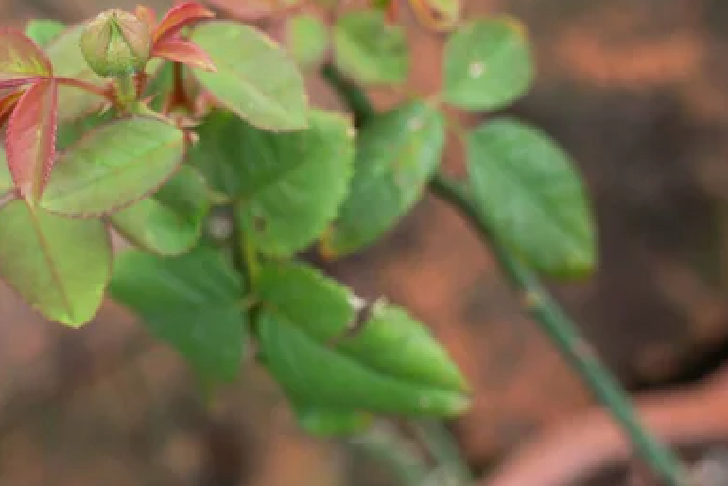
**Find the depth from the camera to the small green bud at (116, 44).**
around 31.8 cm

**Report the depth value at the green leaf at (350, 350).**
around 40.5 cm

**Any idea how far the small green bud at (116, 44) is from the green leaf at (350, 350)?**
around 12.1 cm

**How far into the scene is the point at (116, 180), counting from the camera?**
around 33.4 cm

